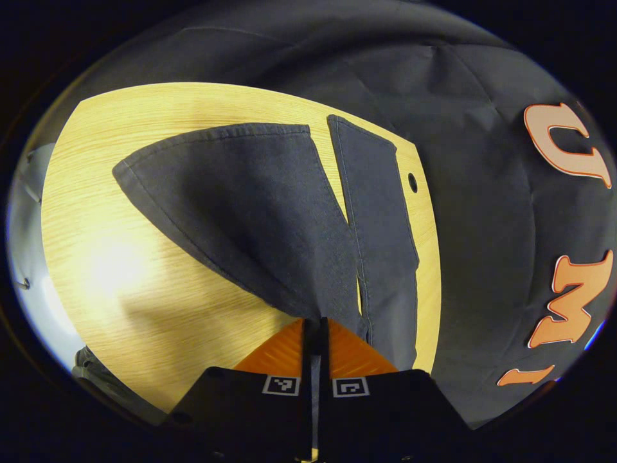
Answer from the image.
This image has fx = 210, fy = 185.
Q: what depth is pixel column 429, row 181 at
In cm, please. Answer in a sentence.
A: The depth of pixel column 429, row 181 is 59.2 centimeters.
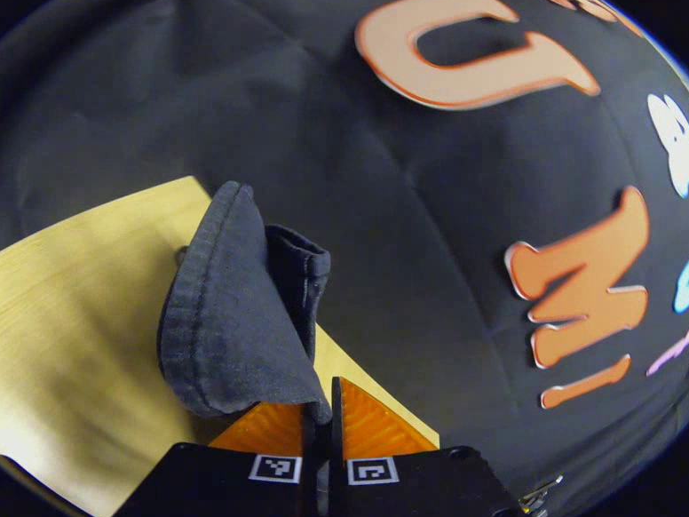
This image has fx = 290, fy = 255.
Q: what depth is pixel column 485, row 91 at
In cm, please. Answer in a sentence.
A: The depth of pixel column 485, row 91 is 31.6 centimeters.
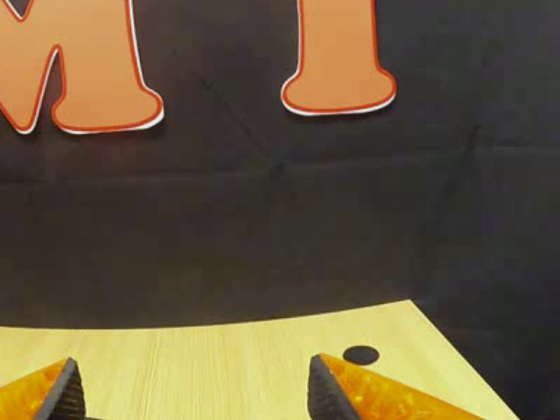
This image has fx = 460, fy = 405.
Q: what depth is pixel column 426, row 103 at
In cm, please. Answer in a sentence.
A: The depth of pixel column 426, row 103 is 60.3 centimeters.
